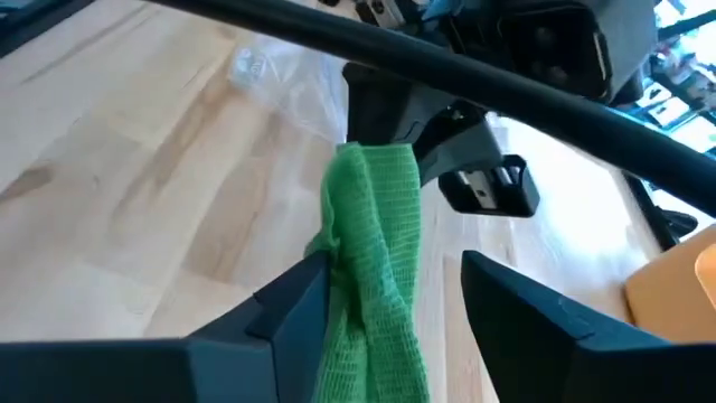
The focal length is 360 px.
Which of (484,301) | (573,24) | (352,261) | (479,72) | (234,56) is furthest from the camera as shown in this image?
(234,56)

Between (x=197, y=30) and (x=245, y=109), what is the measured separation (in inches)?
3.65

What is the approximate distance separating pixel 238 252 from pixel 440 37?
159 millimetres

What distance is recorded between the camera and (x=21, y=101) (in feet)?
0.67

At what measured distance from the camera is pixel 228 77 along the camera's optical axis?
0.29m

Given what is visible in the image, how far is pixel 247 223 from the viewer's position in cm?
22.9

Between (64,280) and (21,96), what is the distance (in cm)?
11.8

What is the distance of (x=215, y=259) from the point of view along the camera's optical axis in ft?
0.68

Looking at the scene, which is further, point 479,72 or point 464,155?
point 464,155

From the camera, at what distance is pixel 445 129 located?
16.5 centimetres

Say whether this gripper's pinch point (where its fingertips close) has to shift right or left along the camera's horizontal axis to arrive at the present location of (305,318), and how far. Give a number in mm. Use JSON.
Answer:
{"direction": "left", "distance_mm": 23}

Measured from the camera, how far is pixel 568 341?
5.9 cm

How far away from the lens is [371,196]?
117mm

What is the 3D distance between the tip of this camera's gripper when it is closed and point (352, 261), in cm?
1.4

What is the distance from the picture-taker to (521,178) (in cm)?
19.9

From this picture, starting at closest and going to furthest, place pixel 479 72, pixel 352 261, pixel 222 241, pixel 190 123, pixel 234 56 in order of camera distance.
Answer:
1. pixel 479 72
2. pixel 352 261
3. pixel 222 241
4. pixel 190 123
5. pixel 234 56

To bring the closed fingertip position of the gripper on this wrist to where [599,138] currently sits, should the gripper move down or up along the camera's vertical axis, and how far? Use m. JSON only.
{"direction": "up", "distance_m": 0.029}

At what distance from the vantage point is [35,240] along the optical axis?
0.17 metres

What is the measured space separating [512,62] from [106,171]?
22.1 centimetres

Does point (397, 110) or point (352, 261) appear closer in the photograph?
point (352, 261)

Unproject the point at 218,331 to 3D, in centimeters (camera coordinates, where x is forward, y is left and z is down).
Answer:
(6.0, 2.4, 2.1)

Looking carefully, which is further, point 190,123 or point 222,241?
point 190,123

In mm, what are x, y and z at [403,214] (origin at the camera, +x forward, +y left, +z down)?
(123, -13, 4)

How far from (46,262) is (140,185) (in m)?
0.06

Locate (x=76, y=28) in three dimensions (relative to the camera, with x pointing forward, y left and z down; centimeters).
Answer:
(24.8, 20.0, -12.1)

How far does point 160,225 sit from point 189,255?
24 mm

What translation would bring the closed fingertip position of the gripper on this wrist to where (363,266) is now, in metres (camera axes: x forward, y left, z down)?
(0.001, 0.011, 0.001)
